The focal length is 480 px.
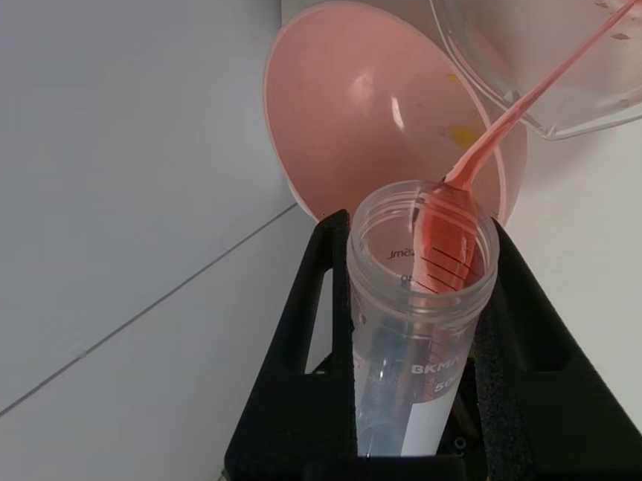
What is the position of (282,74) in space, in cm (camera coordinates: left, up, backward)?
(2.0, 8.9, -26.1)

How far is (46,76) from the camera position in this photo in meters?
0.244

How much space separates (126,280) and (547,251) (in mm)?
291

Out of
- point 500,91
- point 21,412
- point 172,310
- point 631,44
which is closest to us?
point 500,91

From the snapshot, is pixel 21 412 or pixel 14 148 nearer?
pixel 14 148

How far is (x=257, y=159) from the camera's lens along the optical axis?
1.304 feet

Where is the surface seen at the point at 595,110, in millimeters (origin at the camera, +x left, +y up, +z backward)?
(-76, 36, -125)

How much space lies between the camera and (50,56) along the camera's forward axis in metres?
0.241

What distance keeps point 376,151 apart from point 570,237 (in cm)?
13.0

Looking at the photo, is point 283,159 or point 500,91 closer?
point 500,91

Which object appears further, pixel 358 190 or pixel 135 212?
pixel 135 212

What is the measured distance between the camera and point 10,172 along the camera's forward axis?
0.842 ft

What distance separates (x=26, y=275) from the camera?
296 mm

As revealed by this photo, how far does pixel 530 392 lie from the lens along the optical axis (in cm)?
7.0

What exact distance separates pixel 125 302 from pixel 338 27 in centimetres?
25.3

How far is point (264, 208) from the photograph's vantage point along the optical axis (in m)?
0.442

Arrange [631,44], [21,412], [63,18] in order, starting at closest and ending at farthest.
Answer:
1. [631,44]
2. [63,18]
3. [21,412]

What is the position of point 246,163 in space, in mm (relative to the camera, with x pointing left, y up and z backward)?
(58, 62, -390)

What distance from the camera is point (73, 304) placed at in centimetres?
33.3

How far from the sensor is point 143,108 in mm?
294

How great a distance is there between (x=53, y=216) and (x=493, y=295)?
27.0cm

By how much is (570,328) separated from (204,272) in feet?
0.966

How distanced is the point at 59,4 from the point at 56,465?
13.66 inches
